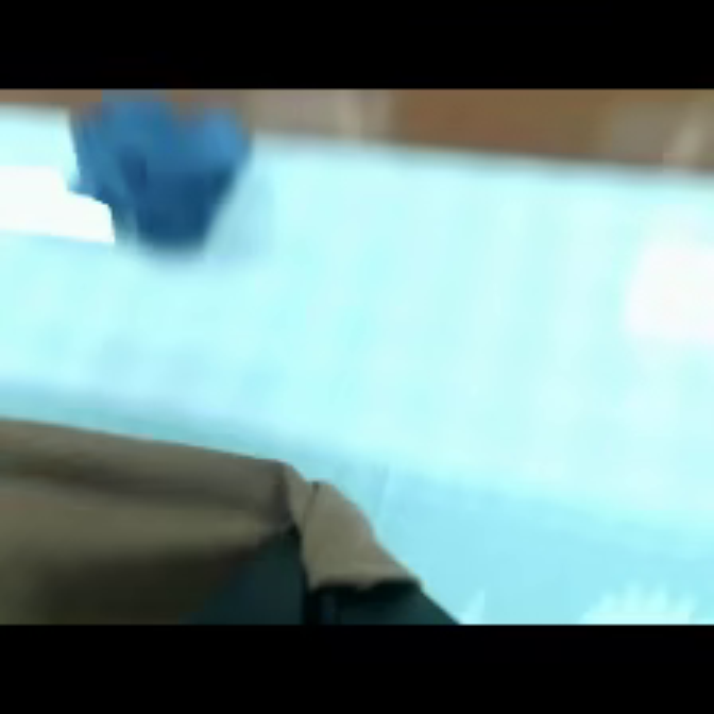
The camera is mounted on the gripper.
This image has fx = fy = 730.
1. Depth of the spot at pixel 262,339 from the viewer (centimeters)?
74.5 cm
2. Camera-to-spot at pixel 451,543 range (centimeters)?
62.3 cm
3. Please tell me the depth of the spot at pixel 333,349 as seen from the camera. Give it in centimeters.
72.8 cm
